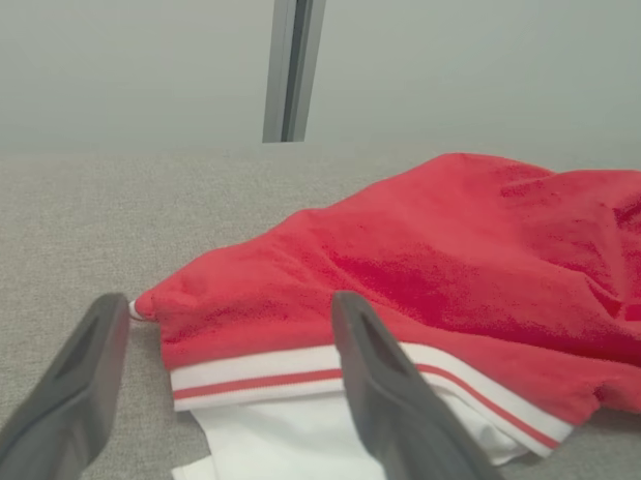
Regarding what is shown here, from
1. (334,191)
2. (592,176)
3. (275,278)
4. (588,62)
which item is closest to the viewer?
(275,278)

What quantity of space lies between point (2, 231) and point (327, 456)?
231mm

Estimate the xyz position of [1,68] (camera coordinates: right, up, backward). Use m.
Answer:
(-0.415, 0.227, -0.618)

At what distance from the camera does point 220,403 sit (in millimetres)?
180

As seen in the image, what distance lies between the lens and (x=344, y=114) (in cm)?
82.3

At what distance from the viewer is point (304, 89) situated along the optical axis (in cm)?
78.1

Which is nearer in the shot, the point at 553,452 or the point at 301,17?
the point at 553,452

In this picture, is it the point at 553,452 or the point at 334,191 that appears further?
the point at 334,191

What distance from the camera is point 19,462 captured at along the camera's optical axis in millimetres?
61

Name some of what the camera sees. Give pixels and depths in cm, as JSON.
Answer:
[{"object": "garment", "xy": [507, 291], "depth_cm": 23.6}]

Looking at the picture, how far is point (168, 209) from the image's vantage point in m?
0.320

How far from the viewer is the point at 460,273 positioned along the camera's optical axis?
0.791 ft

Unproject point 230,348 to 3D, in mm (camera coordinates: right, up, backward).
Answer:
(-33, -40, -185)

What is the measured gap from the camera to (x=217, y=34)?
69.0 cm

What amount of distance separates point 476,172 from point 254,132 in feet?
1.554

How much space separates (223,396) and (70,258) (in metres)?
0.138

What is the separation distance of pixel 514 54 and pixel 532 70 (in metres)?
0.049

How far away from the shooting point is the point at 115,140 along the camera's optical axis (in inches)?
28.19
